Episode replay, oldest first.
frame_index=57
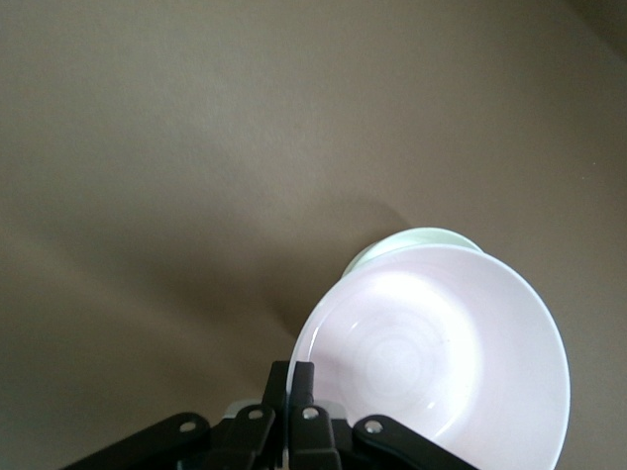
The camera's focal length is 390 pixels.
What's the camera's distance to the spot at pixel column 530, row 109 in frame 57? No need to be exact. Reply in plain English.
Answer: 288 millimetres, roughly.
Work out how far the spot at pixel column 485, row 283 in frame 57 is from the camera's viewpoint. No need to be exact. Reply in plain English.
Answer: It's 168 millimetres away.
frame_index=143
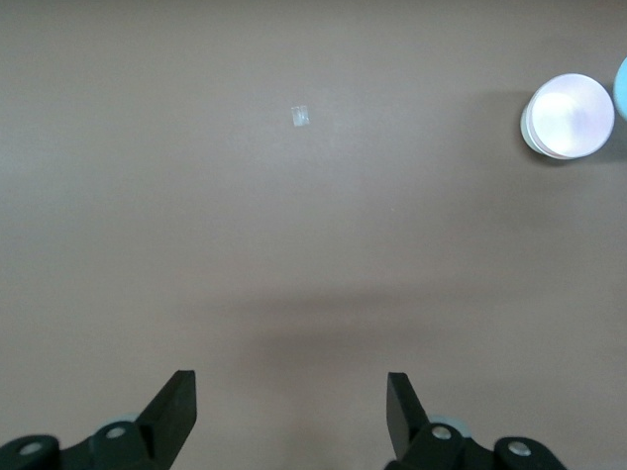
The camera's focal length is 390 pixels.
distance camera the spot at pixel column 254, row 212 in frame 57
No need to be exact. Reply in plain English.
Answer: That's 259 millimetres.
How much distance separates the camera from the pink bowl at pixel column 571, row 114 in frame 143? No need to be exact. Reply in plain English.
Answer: 572 millimetres.
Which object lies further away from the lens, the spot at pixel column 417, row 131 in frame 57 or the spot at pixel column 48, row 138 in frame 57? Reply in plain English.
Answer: My answer is the spot at pixel column 417, row 131 in frame 57.
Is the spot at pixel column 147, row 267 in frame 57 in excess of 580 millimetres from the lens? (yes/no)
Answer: no
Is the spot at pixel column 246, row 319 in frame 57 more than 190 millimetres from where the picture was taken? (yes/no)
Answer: yes
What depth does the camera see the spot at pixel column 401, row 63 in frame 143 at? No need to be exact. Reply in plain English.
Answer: Maybe 598 millimetres.
